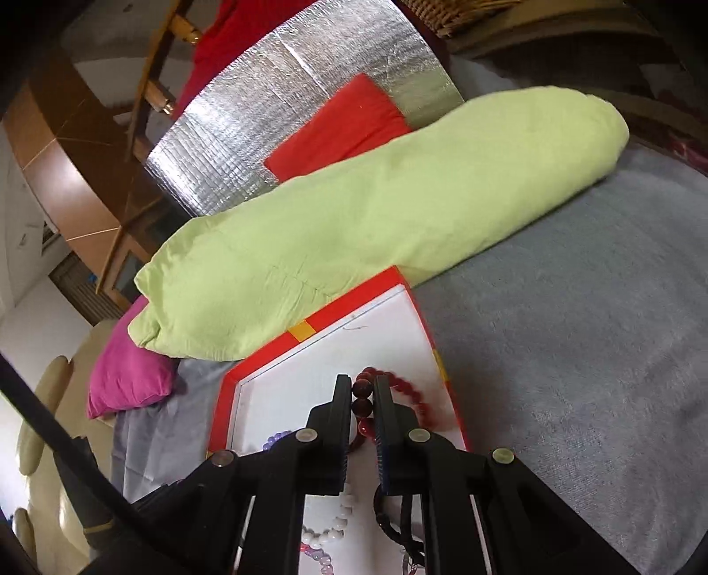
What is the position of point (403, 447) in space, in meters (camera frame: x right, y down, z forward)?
(0.014, 0.043, 0.077)

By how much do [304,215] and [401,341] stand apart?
17.0 centimetres

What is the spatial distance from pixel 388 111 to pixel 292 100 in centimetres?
29.1

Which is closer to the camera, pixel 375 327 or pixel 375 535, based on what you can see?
pixel 375 535

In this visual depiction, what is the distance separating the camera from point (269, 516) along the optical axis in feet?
0.153

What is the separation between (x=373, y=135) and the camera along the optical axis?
590mm

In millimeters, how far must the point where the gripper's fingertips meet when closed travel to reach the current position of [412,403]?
67

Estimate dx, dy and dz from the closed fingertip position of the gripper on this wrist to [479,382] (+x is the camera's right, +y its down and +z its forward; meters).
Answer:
(0.079, 0.011, 0.035)

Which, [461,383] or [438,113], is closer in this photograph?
[461,383]

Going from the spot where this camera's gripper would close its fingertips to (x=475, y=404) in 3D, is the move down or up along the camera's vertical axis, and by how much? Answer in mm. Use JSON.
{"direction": "down", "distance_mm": 23}

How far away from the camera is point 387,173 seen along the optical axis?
24.8cm

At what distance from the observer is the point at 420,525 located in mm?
117

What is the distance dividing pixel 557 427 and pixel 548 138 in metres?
0.238

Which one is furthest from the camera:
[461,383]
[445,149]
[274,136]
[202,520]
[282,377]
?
[274,136]

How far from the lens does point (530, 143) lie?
0.175m

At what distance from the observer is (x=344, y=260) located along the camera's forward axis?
0.278 m

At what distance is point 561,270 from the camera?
171 mm

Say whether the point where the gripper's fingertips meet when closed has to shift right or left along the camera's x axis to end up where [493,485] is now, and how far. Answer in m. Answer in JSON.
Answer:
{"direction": "right", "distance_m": 0.037}

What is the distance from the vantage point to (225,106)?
58.7 centimetres

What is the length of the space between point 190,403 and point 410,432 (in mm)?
534

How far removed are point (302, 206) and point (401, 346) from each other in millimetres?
187

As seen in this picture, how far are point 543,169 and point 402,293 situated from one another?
185mm

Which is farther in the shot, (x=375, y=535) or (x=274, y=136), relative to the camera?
(x=274, y=136)

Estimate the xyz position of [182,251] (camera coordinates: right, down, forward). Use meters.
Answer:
(-0.336, -0.114, 0.429)

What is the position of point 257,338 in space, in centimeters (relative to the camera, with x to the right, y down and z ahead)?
(-13.8, 3.6, 35.2)

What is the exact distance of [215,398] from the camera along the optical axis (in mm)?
373

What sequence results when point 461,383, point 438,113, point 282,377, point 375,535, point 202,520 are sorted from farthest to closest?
point 438,113, point 282,377, point 461,383, point 375,535, point 202,520
